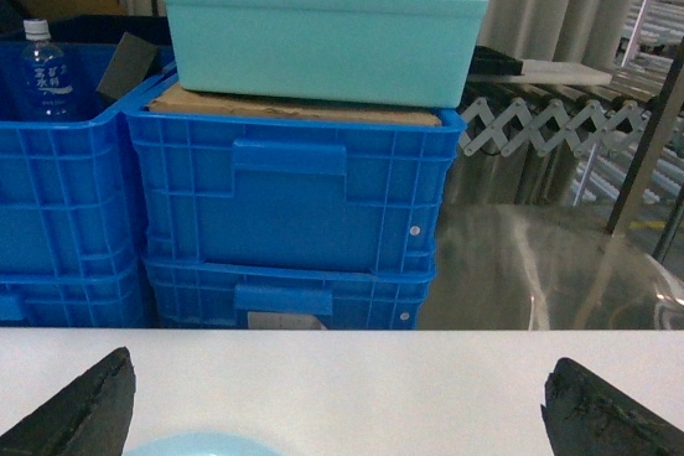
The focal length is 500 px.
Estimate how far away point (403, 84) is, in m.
0.493
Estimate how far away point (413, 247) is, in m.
0.506
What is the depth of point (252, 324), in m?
0.561
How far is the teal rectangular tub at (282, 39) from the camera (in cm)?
49.2
